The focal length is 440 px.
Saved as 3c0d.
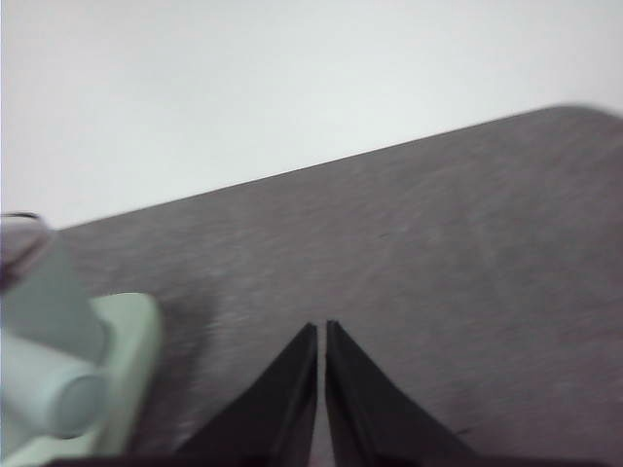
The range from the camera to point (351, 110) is 0.695 meters.
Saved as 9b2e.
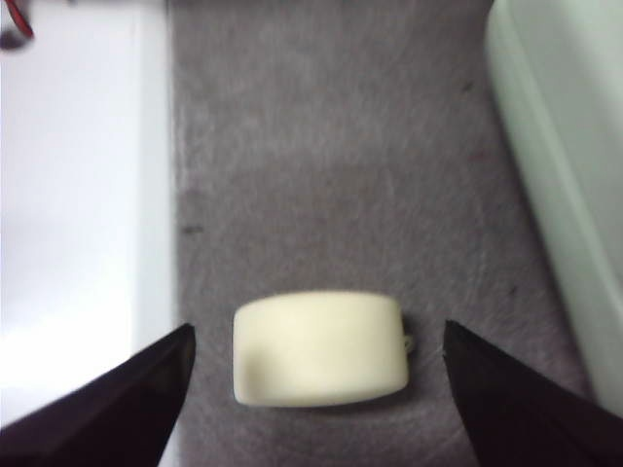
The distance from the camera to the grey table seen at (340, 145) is 0.210 meters.
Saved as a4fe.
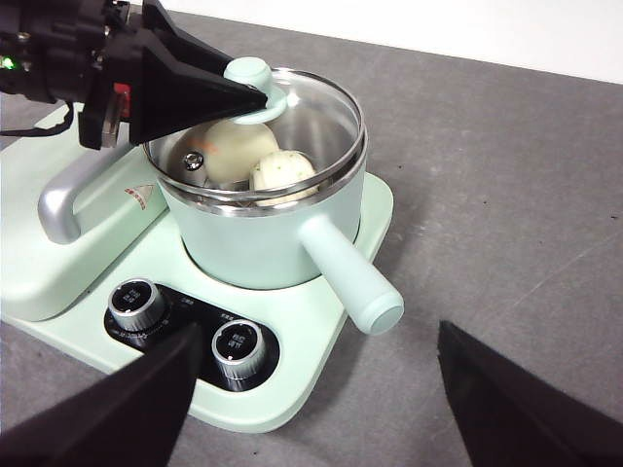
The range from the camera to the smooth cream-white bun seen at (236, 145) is 0.343 meters.
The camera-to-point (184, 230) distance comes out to 0.322 meters.
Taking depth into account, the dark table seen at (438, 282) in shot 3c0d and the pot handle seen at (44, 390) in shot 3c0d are 0.292 meters apart.
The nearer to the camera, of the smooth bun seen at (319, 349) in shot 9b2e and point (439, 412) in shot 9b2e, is the smooth bun seen at (319, 349) in shot 9b2e.
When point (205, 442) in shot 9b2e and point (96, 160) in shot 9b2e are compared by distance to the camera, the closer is point (205, 442) in shot 9b2e.
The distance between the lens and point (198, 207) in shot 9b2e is 0.199 meters.
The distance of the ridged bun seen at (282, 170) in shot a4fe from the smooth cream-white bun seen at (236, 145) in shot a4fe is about 0.046 meters.
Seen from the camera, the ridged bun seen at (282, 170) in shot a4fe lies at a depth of 0.326 meters.
